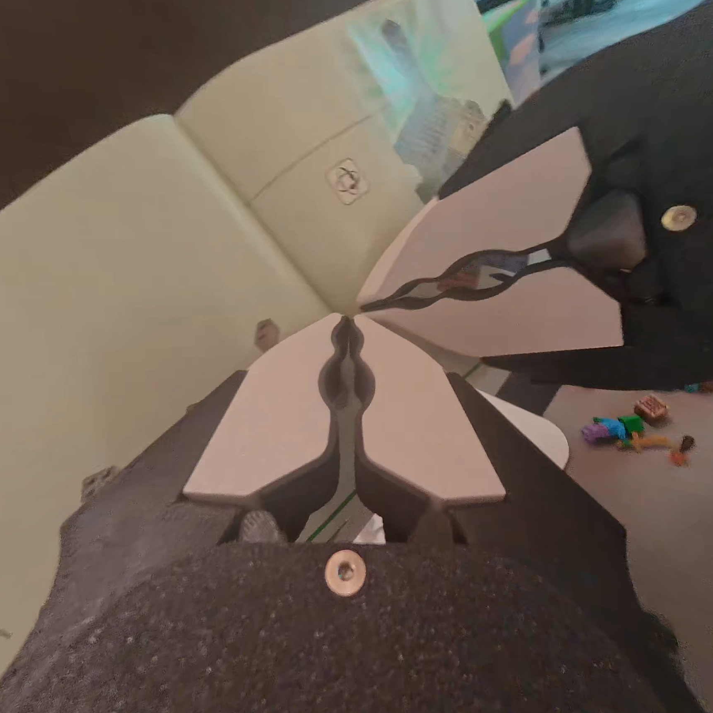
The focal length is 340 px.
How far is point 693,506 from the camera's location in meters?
0.26

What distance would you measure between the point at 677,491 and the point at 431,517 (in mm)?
316

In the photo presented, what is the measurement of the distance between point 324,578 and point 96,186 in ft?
0.44

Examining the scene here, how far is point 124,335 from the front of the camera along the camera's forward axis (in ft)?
0.38

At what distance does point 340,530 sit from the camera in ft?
0.53

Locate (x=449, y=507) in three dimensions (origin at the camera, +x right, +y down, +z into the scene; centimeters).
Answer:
(1.7, 2.8, 6.4)

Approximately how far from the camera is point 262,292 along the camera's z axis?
0.13 metres

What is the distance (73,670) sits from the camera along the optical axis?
0.134ft

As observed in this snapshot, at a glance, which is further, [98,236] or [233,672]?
[98,236]

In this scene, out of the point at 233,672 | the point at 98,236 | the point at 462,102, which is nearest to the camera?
the point at 233,672

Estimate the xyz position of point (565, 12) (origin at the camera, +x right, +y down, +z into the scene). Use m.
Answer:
(1.840, -3.036, 2.839)

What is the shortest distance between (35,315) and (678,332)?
0.622 ft

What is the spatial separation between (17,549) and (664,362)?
211 mm

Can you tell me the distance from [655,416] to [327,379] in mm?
319

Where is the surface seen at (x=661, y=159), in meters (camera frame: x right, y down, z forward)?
(0.072, -0.047, 0.078)

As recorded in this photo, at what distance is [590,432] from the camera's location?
11.66 inches

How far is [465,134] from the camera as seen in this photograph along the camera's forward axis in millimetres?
163

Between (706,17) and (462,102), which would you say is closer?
(706,17)

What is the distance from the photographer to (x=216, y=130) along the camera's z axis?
4.88 inches

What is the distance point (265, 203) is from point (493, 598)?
0.14 metres

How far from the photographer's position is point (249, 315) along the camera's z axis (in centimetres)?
13.1

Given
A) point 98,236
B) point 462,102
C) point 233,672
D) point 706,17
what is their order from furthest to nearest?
1. point 462,102
2. point 98,236
3. point 706,17
4. point 233,672

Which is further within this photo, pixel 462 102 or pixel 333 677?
pixel 462 102
